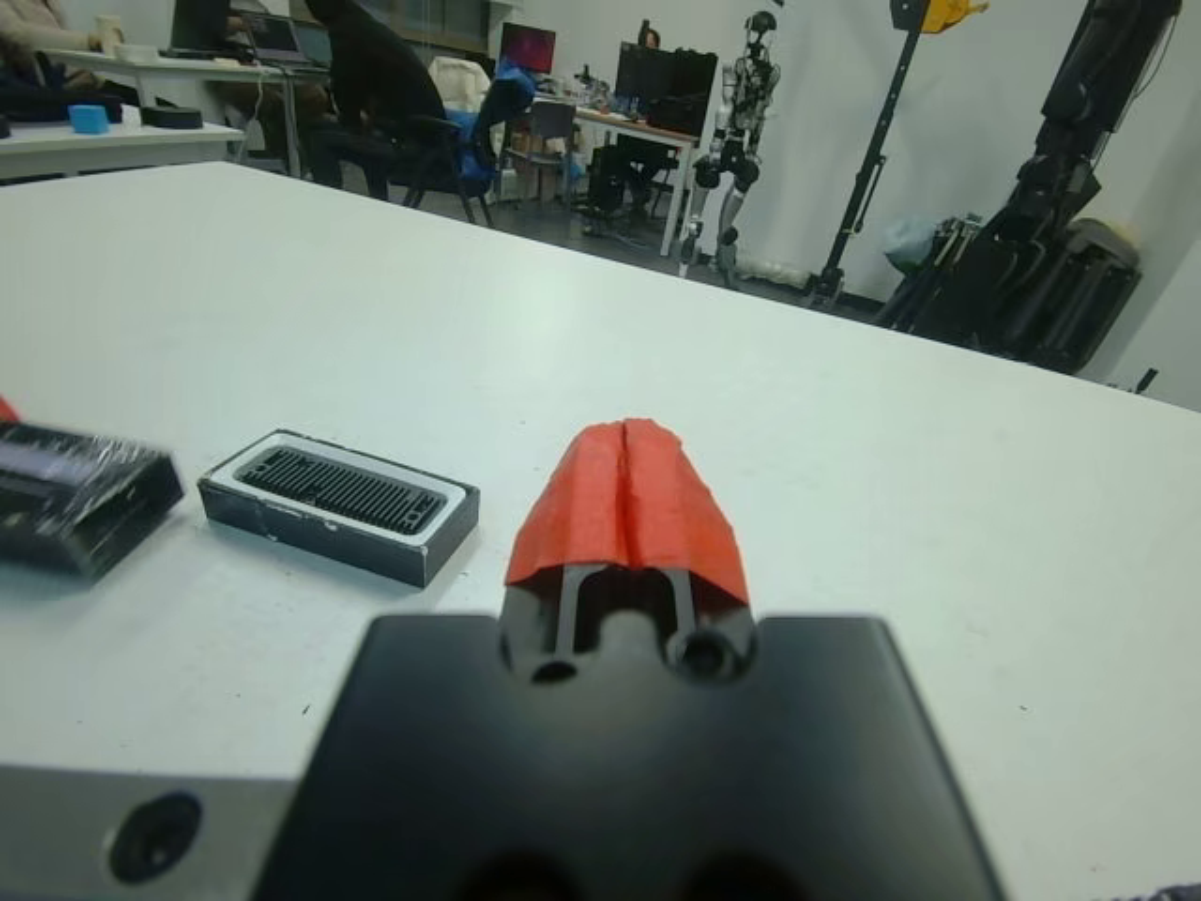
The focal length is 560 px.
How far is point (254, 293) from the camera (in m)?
0.446
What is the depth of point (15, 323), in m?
0.350
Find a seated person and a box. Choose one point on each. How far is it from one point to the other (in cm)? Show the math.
Seated person: pixel (376, 85), depth ~ 216.8 cm
Box: pixel (310, 526), depth ~ 22.9 cm
Offset in the image plane ~ 178.2 cm
Depth offset = 216.8 - 22.9 = 193.9 cm
Total distance = sqrt(offset in the image plane**2 + depth offset**2) = sqrt(178.2**2 + 193.9**2) = 263.3 cm
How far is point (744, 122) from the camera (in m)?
2.733
